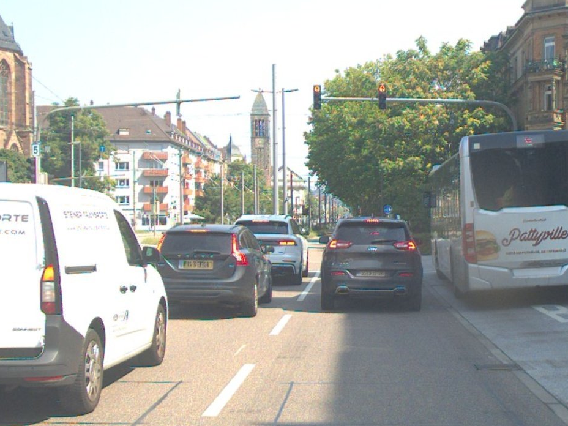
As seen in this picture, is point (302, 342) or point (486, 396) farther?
point (302, 342)

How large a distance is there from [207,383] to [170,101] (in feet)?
84.0

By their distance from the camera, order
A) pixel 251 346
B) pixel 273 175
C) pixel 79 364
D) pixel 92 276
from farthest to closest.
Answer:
1. pixel 273 175
2. pixel 251 346
3. pixel 92 276
4. pixel 79 364

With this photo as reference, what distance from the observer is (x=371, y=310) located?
17.7 meters

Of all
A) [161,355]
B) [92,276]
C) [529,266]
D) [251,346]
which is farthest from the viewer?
[529,266]

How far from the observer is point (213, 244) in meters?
15.9

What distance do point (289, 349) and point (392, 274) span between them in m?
5.46

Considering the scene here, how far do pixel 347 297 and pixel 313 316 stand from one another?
129cm

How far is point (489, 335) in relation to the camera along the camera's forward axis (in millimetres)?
13608

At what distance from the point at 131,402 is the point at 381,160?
69874 millimetres

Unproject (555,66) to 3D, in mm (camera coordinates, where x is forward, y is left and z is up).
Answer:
(71080, -19876, 10286)

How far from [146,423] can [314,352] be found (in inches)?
174

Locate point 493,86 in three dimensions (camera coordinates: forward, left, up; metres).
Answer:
(78.30, -16.81, 9.67)

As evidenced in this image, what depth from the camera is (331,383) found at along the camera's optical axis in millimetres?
9646

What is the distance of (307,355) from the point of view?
38.4 ft

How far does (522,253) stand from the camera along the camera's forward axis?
17161 mm

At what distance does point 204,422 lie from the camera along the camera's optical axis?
308 inches

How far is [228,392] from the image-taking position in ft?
30.3

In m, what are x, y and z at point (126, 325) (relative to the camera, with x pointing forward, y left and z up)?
(9.27, 1.44, -0.99)

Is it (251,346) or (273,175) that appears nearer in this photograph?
(251,346)

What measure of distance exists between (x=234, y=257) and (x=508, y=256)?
16.1ft

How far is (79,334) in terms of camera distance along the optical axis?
7.70 meters

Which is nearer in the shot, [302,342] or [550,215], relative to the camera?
[302,342]
